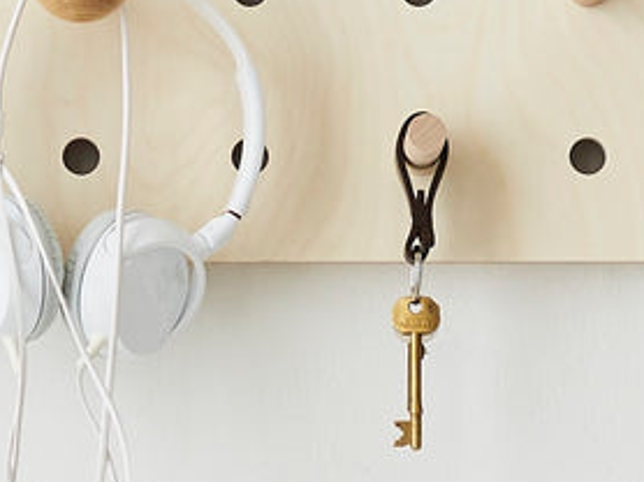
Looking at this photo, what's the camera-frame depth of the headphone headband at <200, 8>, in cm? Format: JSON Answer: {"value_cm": 100.3}
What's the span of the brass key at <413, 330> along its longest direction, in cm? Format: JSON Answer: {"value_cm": 7.3}
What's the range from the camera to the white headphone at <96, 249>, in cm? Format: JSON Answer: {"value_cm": 98.6}
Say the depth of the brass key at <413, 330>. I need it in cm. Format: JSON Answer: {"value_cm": 100.2}
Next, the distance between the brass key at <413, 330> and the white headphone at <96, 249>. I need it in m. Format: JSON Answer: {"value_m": 0.161}
